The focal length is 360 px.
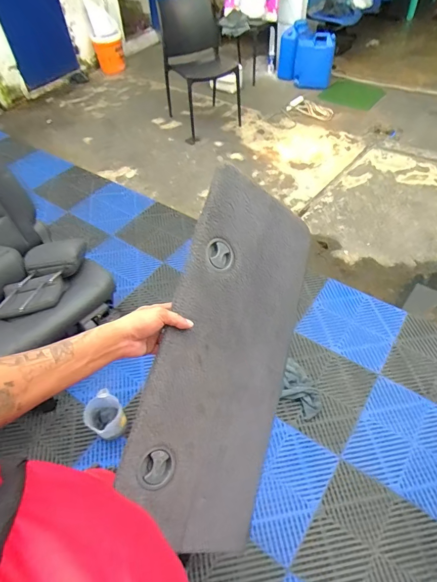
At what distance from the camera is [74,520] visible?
0.29 m

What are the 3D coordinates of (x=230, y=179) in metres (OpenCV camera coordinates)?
(0.022, -0.198, 0.638)

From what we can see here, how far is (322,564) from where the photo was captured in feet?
3.66

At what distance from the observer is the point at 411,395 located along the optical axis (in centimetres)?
142.8

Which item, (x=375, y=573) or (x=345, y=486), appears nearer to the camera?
(x=375, y=573)

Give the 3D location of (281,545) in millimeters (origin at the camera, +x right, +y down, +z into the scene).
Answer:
(200, 807, 1146)

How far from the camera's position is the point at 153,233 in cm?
209.8

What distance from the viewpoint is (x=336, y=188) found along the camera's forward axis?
2244 millimetres

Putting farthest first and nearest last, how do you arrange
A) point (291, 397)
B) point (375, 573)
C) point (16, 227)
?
point (16, 227), point (291, 397), point (375, 573)

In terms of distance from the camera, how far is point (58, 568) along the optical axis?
9.56 inches

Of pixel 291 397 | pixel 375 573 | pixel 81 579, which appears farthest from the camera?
pixel 291 397

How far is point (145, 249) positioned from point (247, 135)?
3.775 feet

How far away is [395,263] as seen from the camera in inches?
73.54

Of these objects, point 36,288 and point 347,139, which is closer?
point 36,288

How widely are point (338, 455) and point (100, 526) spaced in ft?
3.96

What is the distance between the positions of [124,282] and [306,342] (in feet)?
3.04

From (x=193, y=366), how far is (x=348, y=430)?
103.8cm

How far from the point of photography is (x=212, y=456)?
57.1cm

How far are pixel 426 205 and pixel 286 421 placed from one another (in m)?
1.58

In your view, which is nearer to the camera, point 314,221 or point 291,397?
point 291,397

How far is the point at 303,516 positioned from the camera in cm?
120.0

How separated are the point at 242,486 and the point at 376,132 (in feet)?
8.69

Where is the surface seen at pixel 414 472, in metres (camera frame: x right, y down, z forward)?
(0.684, 0.631, 1.259)
